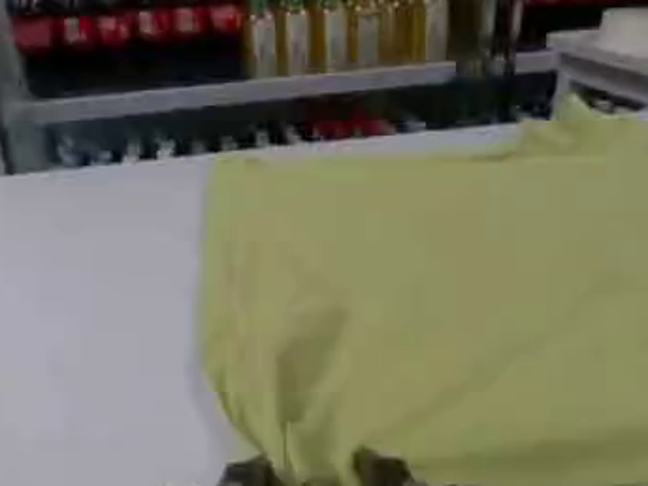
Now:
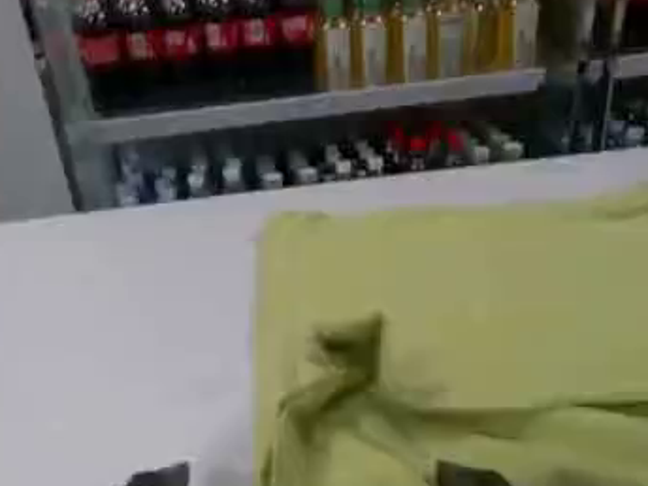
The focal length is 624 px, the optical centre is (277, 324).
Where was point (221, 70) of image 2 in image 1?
[153, 56]
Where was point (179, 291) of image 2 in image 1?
[102, 237]
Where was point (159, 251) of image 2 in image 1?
[85, 207]
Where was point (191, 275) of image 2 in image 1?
[113, 225]
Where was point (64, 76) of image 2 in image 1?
out of view
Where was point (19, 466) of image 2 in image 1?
out of view
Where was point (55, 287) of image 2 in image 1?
out of view
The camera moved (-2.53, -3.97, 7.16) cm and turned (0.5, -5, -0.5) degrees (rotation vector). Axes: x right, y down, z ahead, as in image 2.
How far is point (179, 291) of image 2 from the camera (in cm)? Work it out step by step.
Match in image 1: (102, 237)
Lens distortion: small
Corrected for the turn = (102, 237) rotated by (-0.5, 5, 0.5) degrees = (160, 243)
Parallax in y = 243 - 291 = -48 px
Pixels from centre = 243 - 324 = -81 px
Depth = (focal length * move down - pixels from centre * move ahead) / parallax = (624 * (-3.97) - (-81) * 7.16) / (-48) = (-2477.28 - (-579.96)) / (-48) = -1897.32 / (-48) = 39.5 cm
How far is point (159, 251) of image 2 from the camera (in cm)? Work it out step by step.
Match in image 1: (85, 207)
Lens distortion: small
Corrected for the turn = (85, 207) rotated by (-0.5, 5, 0.5) degrees = (144, 214)
Parallax in y = 214 - 251 = -37 px
Pixels from centre = 214 - 324 = -110 px
Depth = (focal length * move down - pixels from centre * move ahead) / parallax = (624 * (-3.97) - (-110) * 7.16) / (-37) = (-2477.28 - (-787.6)) / (-37) = -1689.68 / (-37) = 45.7 cm
